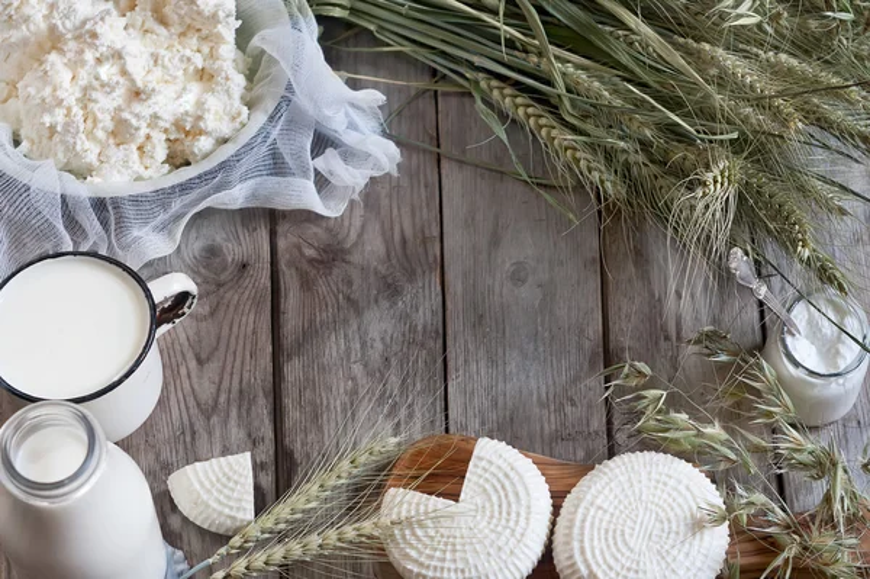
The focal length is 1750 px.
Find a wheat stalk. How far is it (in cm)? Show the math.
Position in the image: (315, 494)
Endpoints: (210, 560), (400, 438)
Apparent size = sqrt((400 - 210)^2 + (560 - 438)^2) = 226 px
Real size ≈ 13.4 cm
Depth = focal length * real size / apparent size = 1750 * 13.4 / 226 = 103.8 cm
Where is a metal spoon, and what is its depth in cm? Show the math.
Position in the image: (759, 286)
Endpoints: (730, 253), (799, 334)
Apparent size = sqrt((799 - 730)^2 + (334 - 253)^2) = 106 px
Real size ≈ 6.5 cm
Depth = focal length * real size / apparent size = 1750 * 6.5 / 106 = 107.3 cm
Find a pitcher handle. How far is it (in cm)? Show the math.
Position in the image: (173, 299)
Endpoints: (160, 335), (181, 273)
Apparent size = sqrt((181 - 160)^2 + (335 - 273)^2) = 65 px
Real size ≈ 4.0 cm
Depth = focal length * real size / apparent size = 1750 * 4.0 / 65 = 107.7 cm
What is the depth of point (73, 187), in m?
1.072
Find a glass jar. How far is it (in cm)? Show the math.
Position in the image: (811, 379)
Endpoints: (814, 425), (827, 293)
Apparent size = sqrt((827 - 814)^2 + (425 - 293)^2) = 133 px
Real size ≈ 8.2 cm
Depth = focal length * real size / apparent size = 1750 * 8.2 / 133 = 107.9 cm
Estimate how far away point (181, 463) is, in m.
1.086
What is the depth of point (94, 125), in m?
1.076
